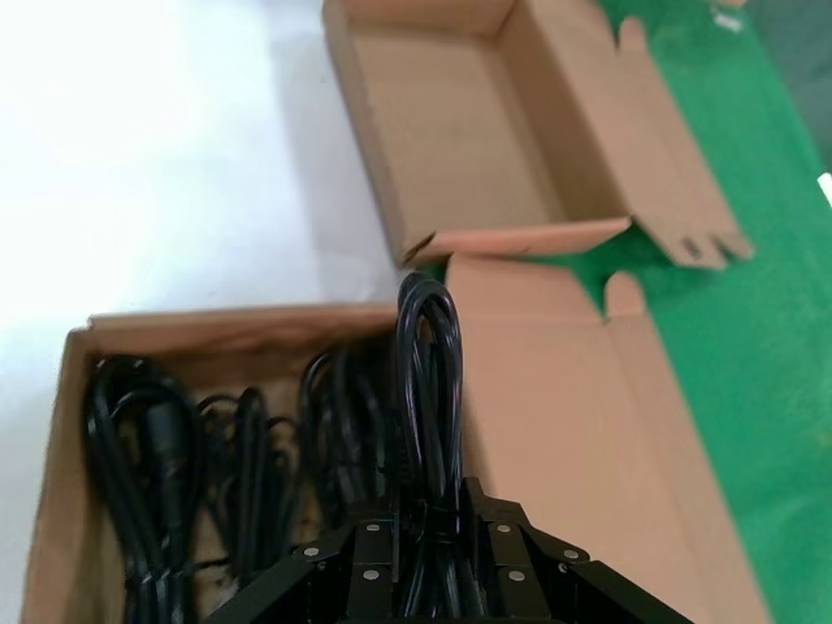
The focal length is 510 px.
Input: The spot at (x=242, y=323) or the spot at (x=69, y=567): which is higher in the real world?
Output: the spot at (x=242, y=323)
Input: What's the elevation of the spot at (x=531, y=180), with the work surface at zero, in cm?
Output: 0.0 cm
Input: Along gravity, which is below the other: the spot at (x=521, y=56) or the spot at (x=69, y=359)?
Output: the spot at (x=521, y=56)
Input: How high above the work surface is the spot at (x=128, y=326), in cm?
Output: 5.3 cm
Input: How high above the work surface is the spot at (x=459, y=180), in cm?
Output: 0.0 cm
